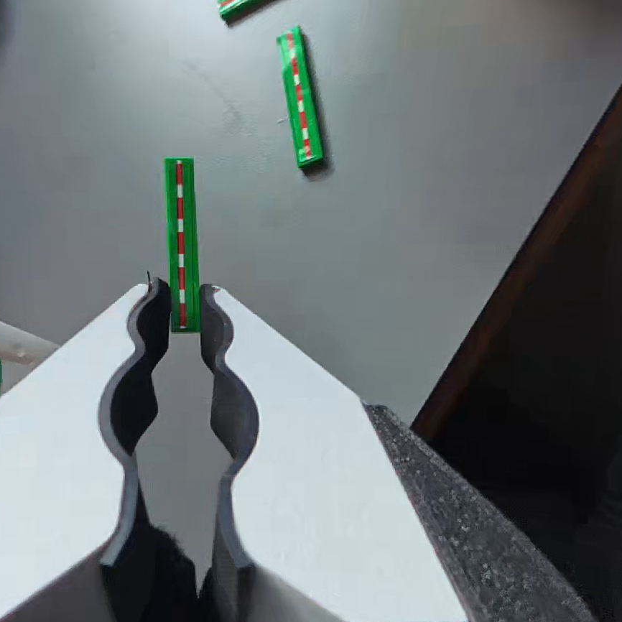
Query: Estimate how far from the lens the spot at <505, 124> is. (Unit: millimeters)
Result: Approximately 164 millimeters
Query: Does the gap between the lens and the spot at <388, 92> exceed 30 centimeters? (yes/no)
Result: No
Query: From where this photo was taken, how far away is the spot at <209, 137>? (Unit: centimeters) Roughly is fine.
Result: Approximately 20 centimeters
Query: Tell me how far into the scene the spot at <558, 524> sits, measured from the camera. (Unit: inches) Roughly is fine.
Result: Approximately 11 inches
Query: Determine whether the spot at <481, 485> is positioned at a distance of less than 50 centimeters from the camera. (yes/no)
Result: Yes
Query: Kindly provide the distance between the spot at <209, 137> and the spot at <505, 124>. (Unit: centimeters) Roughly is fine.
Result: Approximately 9 centimeters
